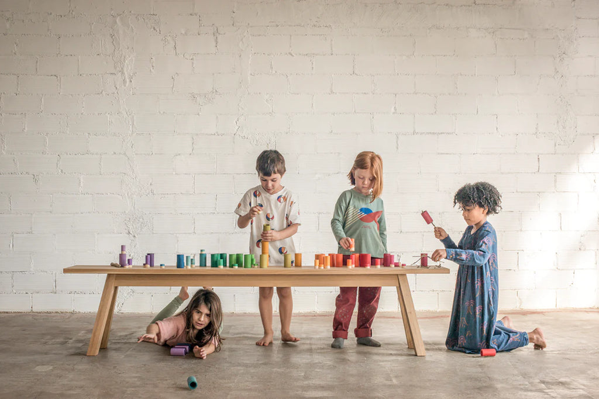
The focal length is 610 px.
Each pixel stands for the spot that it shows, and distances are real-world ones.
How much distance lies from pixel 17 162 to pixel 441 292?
389 cm

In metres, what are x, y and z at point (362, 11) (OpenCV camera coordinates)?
(0.56, -1.66, 5.45)

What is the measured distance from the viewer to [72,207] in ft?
17.4

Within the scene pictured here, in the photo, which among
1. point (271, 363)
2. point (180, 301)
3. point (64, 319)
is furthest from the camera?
point (64, 319)

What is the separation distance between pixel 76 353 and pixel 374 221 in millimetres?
2040

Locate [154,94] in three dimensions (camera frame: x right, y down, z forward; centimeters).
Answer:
(-127, -92, 536)

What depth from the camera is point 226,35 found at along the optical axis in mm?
5379

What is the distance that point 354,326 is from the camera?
4.76 m

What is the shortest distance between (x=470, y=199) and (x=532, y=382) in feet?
3.88

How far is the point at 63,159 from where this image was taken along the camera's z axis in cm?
532

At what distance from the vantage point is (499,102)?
5520mm

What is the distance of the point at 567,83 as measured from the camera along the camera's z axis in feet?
18.3

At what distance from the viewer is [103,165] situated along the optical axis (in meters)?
5.33

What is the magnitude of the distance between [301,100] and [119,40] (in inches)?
65.9

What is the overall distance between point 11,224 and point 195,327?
2.44 meters

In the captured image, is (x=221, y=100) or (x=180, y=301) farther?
(x=221, y=100)

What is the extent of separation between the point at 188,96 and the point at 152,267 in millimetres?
2120

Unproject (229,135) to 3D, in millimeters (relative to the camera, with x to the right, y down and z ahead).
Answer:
(-611, -560, 5363)

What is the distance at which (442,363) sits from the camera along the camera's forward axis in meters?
3.53

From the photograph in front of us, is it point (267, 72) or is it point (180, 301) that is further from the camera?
point (267, 72)

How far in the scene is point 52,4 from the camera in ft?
17.5

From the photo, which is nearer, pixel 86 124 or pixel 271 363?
pixel 271 363

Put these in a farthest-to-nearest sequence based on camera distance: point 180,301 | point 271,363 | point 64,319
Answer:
point 64,319
point 180,301
point 271,363
